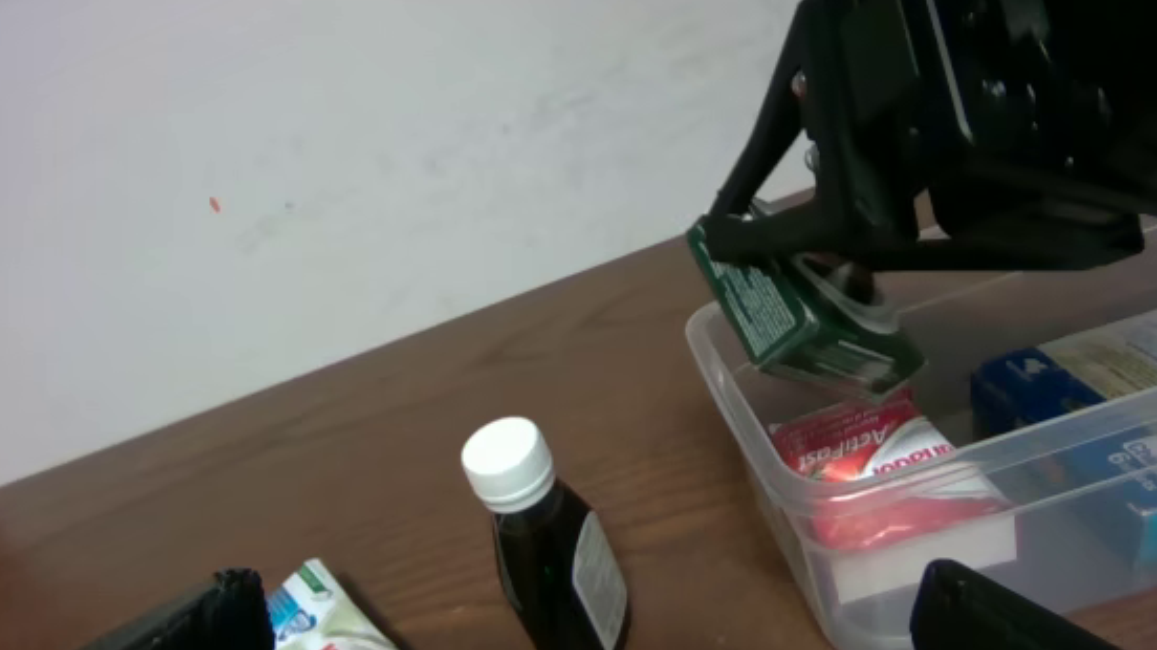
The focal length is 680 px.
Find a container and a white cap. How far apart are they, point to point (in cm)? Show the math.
Container: pixel (977, 315), depth ≈ 31.9 cm
White cap: pixel (508, 453), depth ≈ 23.8 cm
Gap in the image plane ≈ 22.0 cm
Depth gap = 31.9 − 23.8 = 8.1 cm
Total distance = √(gap in the image plane² + depth gap²) = √(22.0² + 8.1²) = 23.4 cm
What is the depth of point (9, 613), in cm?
45.7
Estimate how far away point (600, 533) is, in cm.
28.0
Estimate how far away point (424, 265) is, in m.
0.60
